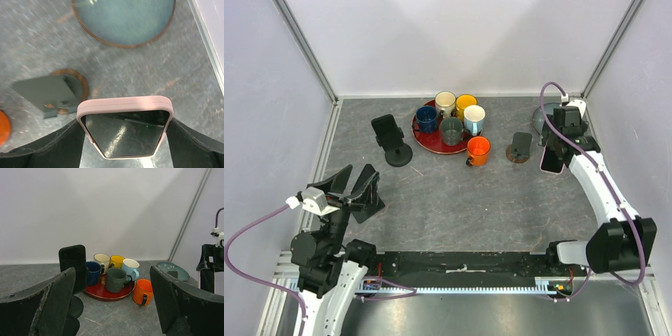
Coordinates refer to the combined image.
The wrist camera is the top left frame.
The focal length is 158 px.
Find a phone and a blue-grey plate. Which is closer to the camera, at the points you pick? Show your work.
Phone: pixel (125, 125), depth ≈ 12.8 cm
Blue-grey plate: pixel (123, 20), depth ≈ 33.4 cm
Compare the depths: 12.8 < 33.4
Closer: phone
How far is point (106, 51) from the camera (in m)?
0.337
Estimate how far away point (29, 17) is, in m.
0.325
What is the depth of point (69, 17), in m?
0.332
